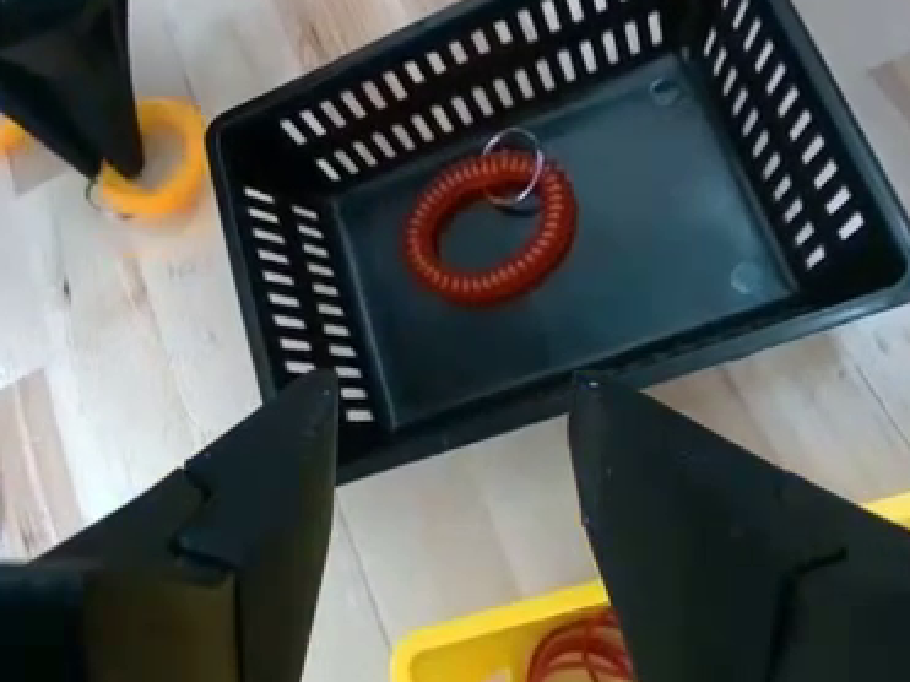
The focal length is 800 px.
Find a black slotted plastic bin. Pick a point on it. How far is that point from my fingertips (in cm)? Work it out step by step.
Where the fingertips would meet: pixel (457, 403), depth: about 10.9 cm
Black slotted plastic bin: pixel (575, 263), depth: about 24.3 cm
Ahead = object depth - fingertip depth = 24.3 - 10.9 = 13.4 cm
Right of the fingertips: about 4.9 cm
Down from the fingertips: about -2.0 cm
Straight-line distance = sqrt(ahead^2 + right^2 + down^2) = sqrt(13.4^2 + 4.9^2 + (-2.0)^2) = 14.4 cm
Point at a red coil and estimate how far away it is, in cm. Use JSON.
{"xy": [489, 229], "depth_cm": 25.4}
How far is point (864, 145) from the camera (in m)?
0.174
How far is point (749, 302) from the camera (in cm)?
22.3
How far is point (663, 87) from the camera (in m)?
0.246
